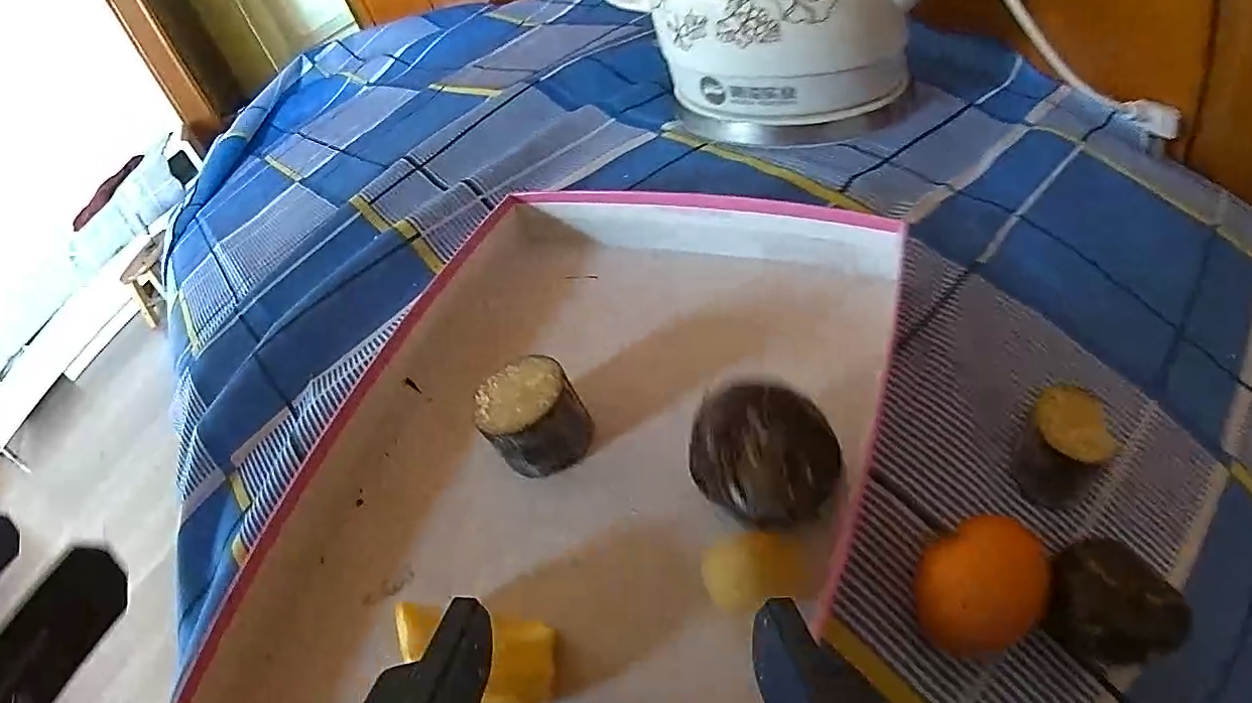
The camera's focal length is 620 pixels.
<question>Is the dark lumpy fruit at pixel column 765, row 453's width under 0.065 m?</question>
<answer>yes</answer>
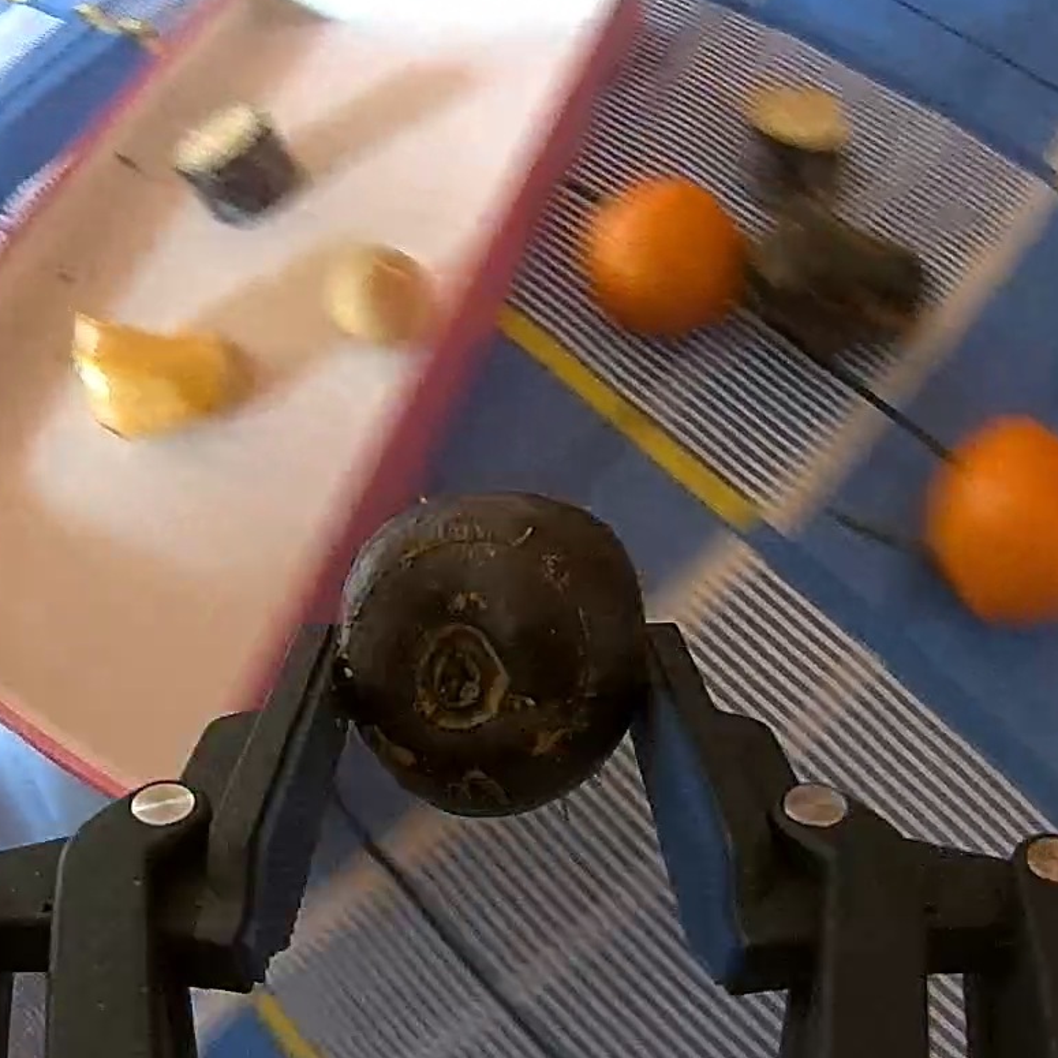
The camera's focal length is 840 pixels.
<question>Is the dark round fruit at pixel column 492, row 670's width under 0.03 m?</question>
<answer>no</answer>
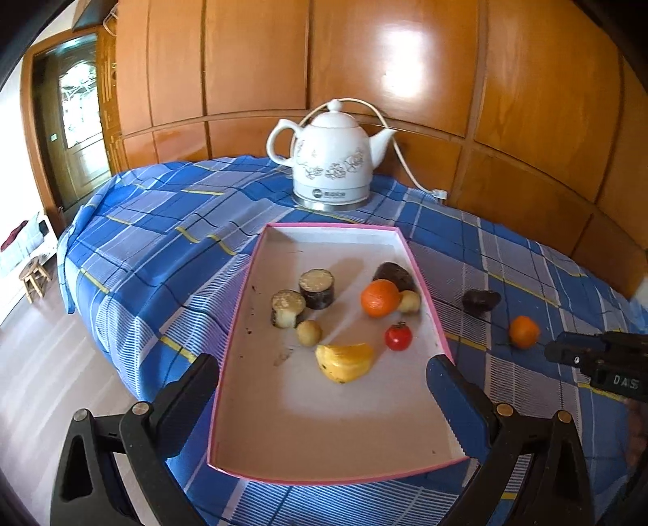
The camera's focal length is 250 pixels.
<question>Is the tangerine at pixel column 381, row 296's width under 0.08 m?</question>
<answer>yes</answer>
